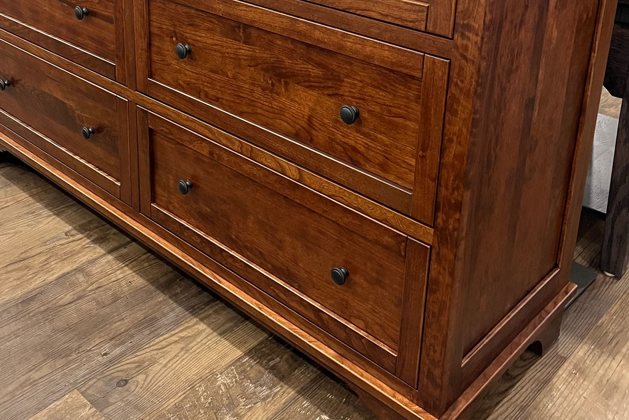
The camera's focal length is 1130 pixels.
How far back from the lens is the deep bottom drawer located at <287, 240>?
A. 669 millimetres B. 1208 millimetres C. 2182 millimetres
C
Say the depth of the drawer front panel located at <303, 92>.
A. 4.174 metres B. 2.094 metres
B
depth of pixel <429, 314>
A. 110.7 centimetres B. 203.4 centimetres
B
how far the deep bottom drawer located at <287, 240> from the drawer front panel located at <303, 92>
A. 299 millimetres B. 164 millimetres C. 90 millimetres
A
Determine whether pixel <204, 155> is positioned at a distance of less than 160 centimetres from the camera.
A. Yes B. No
B
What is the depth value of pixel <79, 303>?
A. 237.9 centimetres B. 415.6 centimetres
A
